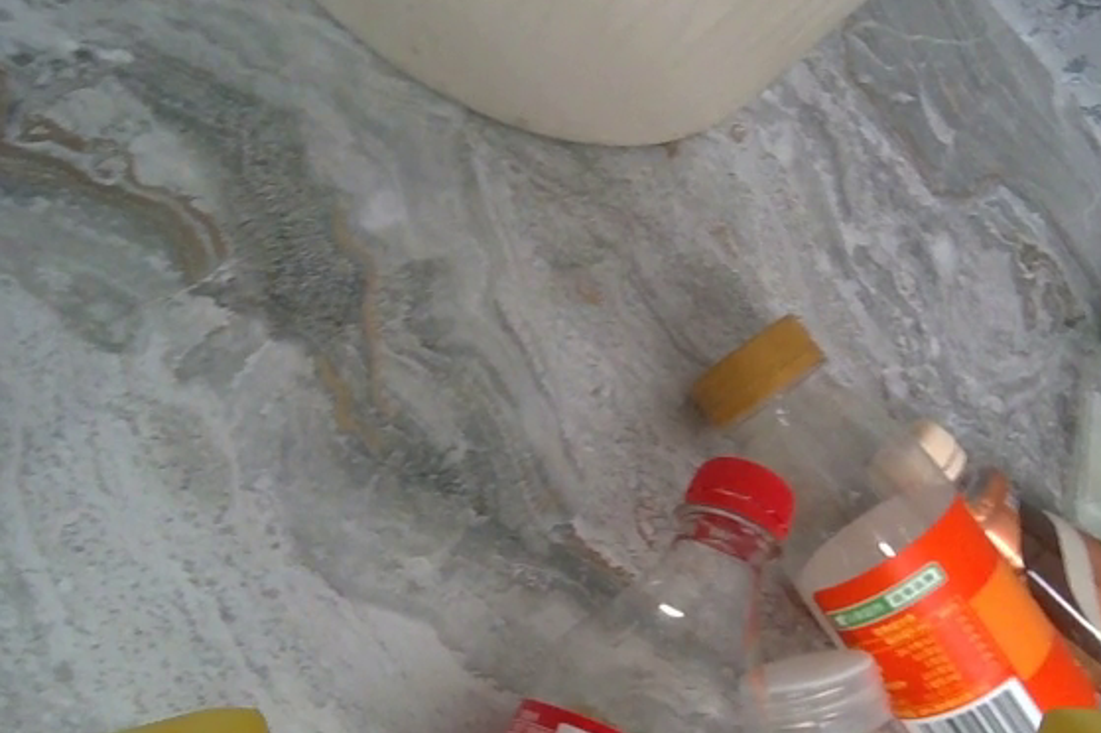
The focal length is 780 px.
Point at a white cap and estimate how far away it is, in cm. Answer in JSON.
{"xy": [934, 440], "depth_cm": 26.4}
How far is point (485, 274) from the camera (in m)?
0.23
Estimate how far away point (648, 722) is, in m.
0.17
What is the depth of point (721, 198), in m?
0.28
